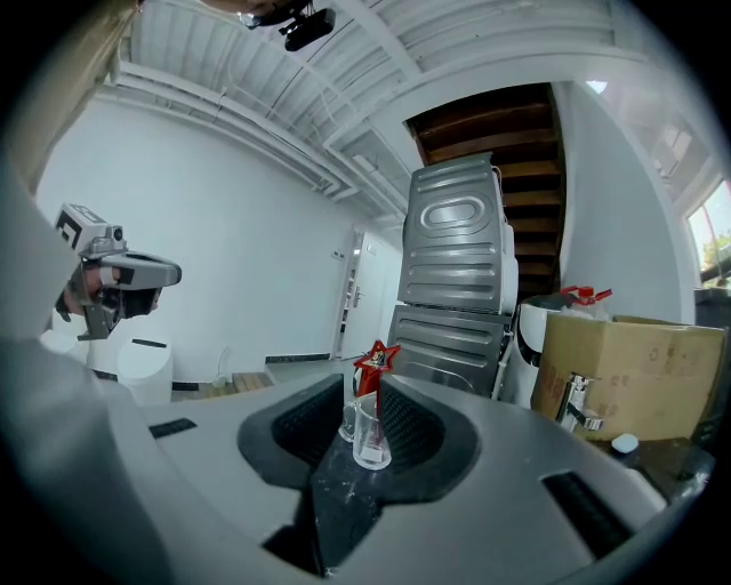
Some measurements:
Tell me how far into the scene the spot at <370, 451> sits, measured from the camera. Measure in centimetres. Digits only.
22
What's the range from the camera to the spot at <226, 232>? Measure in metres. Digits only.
1.36
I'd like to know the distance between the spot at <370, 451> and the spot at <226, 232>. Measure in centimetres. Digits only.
195
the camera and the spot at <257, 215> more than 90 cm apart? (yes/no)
yes
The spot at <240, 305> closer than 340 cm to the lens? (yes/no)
yes
